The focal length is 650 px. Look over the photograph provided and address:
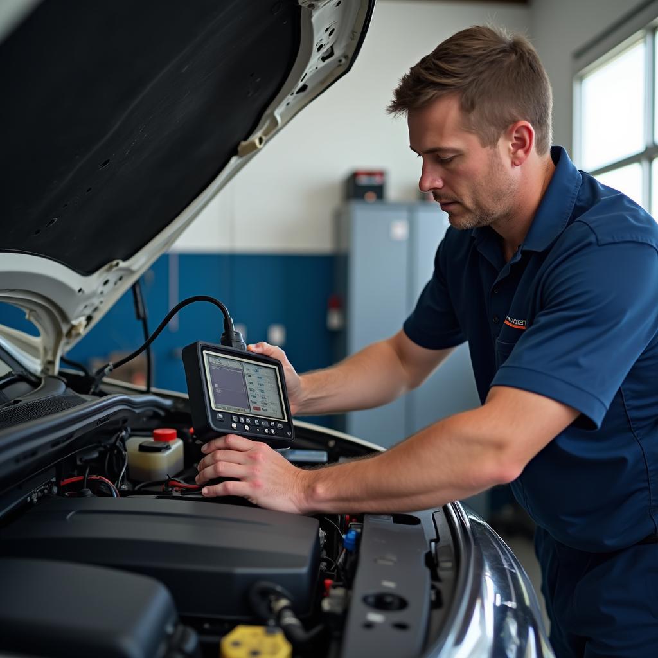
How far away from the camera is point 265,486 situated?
40.4 inches

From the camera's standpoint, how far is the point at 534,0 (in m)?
4.60

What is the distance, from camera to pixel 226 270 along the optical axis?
4629 mm

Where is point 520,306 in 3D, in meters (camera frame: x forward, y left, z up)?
(1.27, -0.37, 0.04)

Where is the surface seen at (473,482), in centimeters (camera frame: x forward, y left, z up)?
(97, -22, -23)

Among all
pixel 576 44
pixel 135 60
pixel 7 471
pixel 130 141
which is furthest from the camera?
pixel 576 44

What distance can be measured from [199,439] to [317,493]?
0.77 ft

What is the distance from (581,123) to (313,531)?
3.86 meters

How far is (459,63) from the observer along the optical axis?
1210 mm

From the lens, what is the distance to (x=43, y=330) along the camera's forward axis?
159 cm

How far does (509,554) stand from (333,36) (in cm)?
98

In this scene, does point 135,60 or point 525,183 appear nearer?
point 135,60

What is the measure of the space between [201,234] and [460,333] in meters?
3.21

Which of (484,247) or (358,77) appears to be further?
(358,77)

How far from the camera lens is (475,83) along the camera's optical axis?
3.91ft

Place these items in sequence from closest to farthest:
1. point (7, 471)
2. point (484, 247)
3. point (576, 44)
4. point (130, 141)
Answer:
point (7, 471)
point (130, 141)
point (484, 247)
point (576, 44)

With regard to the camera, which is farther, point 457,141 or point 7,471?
point 457,141

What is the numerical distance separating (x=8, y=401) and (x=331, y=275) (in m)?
3.64

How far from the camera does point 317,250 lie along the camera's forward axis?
473cm

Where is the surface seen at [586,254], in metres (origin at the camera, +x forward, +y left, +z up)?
(1.08, -0.43, 0.12)

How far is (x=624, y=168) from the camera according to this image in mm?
3686

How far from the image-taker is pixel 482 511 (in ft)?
14.3

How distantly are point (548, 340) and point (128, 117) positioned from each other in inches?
29.9
